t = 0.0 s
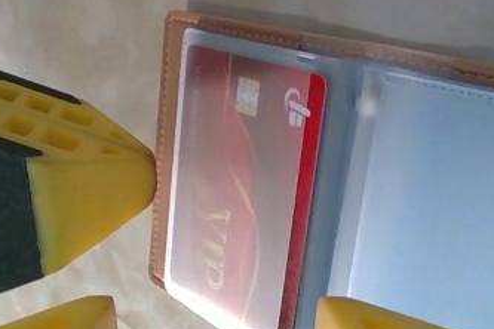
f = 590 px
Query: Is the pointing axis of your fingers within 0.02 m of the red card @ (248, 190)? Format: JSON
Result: {"answer": false}
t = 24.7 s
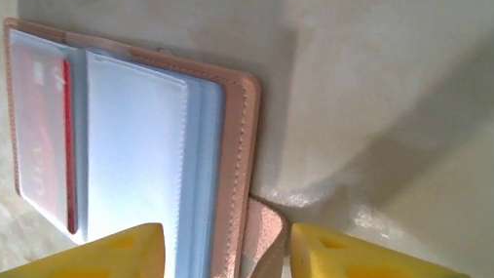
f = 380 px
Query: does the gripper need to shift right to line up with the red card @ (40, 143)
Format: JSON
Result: {"answer": false}
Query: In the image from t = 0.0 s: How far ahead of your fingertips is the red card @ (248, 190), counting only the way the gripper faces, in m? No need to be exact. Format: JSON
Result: {"answer_m": 0.08}
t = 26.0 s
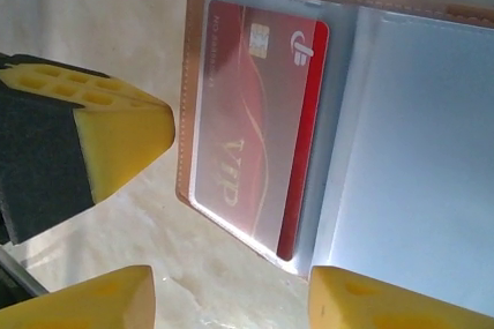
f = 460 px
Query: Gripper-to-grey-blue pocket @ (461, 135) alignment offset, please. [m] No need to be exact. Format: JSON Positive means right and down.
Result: {"right_m": 0.06, "down_m": -0.02}
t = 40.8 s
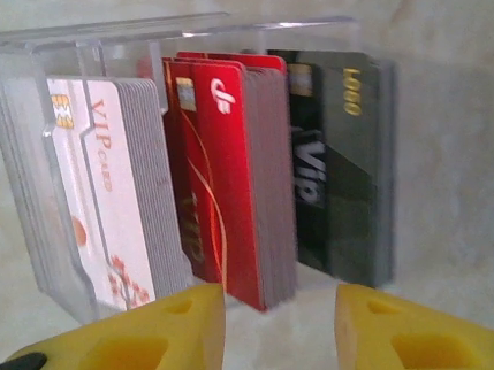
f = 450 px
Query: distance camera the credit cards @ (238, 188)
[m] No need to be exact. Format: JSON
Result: {"answer_m": 0.15}
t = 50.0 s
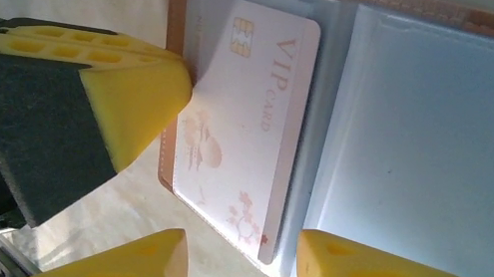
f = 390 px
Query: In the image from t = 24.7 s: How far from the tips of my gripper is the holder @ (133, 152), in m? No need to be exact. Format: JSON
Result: {"answer_m": 0.07}
